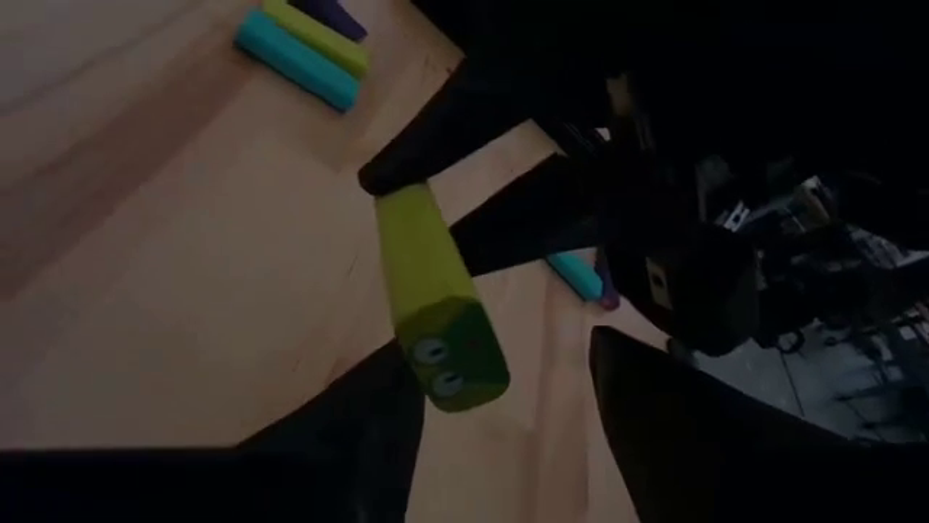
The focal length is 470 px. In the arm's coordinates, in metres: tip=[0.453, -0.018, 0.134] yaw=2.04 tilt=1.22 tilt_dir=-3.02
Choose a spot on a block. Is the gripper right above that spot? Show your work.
Block: pixel (263, 38)
Going straight down, the gripper lands at: (270, 483)
Gap right in the picture ≈ -0.083 m
Gap up in the picture ≈ 0.224 m
Picture right, in the arm's axes = (cos(yaw), sin(yaw)) = (cos(2.04), sin(2.04)) = (-0.452, 0.892)
Picture up, in the arm's axes = (-sin(yaw), cos(yaw)) = (-0.892, -0.452)
Move = gap right × picture right + gap up × picture up = -0.083 × (-0.452, 0.892) + 0.224 × (-0.892, -0.452) = (-0.162, -0.175) m
Goal = tip + move = (0.453, -0.018) + (-0.162, -0.175) = (0.291, -0.193) m
Length of the move = √((-0.162)² + (-0.175)²) = 0.238 m
Lined up (within 0.02 m)? 0.238 ≥ 0.02, so no
